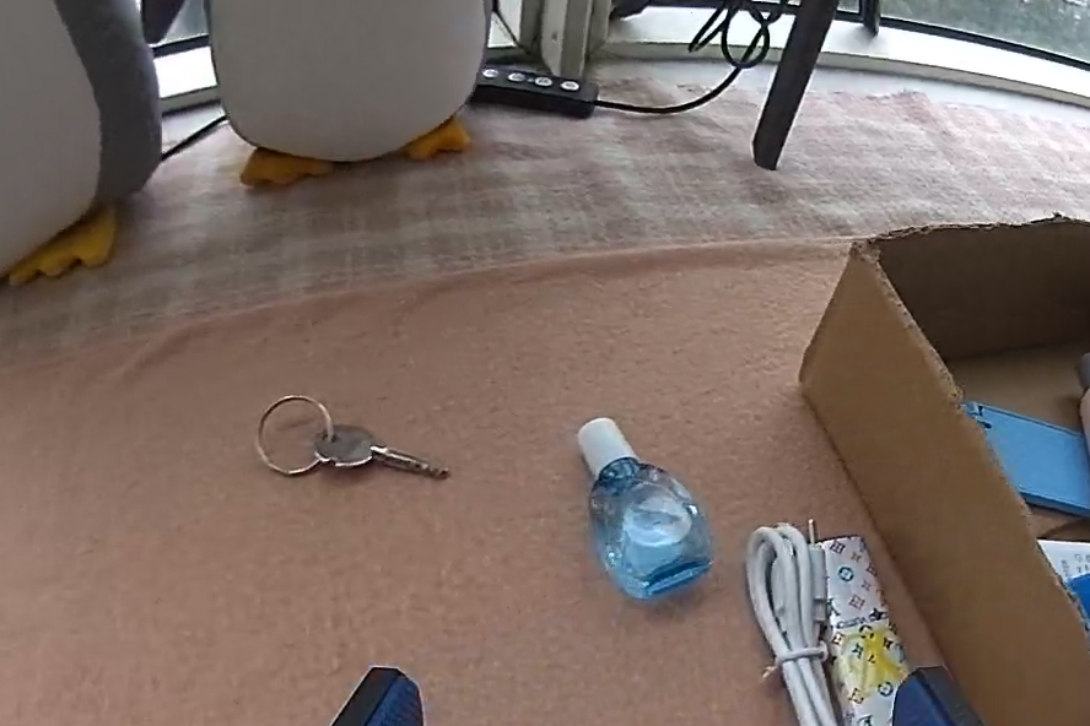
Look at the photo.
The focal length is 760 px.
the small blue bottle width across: 2.7 cm
